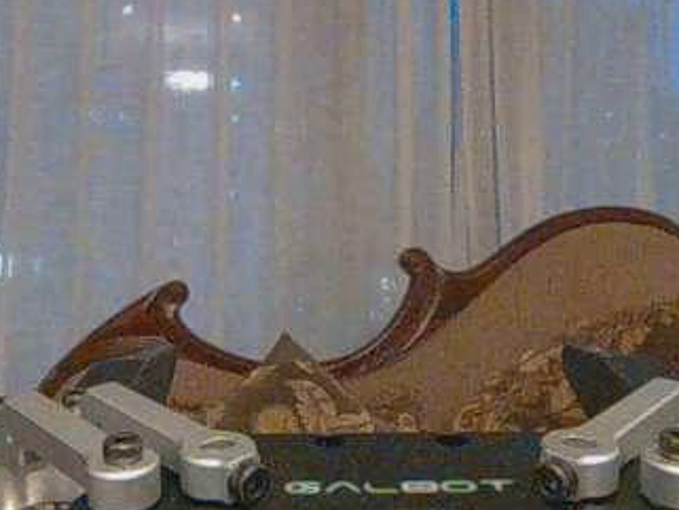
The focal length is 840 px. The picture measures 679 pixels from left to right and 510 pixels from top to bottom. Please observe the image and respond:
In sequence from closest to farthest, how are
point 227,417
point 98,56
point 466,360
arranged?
point 227,417 → point 466,360 → point 98,56

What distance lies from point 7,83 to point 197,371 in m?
1.143

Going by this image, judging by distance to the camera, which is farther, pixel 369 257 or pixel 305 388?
pixel 369 257

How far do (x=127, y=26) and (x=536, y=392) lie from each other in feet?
5.193

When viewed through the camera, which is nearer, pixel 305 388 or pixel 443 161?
pixel 305 388

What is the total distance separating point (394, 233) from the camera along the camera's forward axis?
2635mm

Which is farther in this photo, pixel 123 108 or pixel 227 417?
pixel 123 108

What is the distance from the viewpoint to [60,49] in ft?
7.944

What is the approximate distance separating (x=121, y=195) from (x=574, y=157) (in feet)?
4.812

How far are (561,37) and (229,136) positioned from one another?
1.164 meters

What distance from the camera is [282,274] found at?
2591mm

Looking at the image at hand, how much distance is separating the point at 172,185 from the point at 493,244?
3.383 feet

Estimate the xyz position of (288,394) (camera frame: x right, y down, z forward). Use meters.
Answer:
(-0.097, 0.263, 1.620)

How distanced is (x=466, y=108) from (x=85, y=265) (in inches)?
50.58

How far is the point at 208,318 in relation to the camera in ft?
8.378

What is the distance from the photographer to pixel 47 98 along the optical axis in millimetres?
2421

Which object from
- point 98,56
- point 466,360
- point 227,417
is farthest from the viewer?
point 98,56

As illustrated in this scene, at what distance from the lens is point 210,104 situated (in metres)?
2.520

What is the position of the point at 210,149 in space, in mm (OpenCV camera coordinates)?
(-395, -325, 2529)

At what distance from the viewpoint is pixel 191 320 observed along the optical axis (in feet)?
8.333

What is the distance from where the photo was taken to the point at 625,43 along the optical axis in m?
2.801

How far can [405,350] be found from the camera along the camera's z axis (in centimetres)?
199.6

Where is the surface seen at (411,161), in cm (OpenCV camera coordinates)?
(22.7, -29.7, 263.1)
